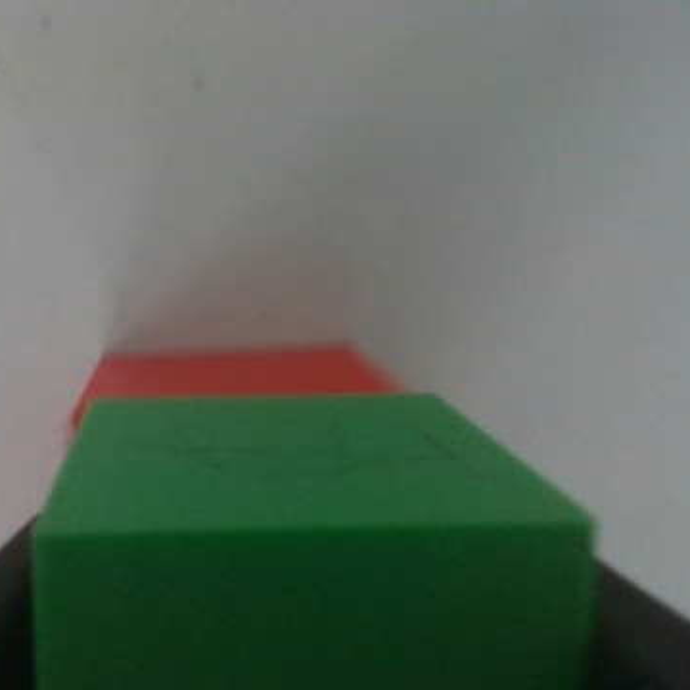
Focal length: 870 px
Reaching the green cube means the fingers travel 0 cm right, 2 cm up and 3 cm back.
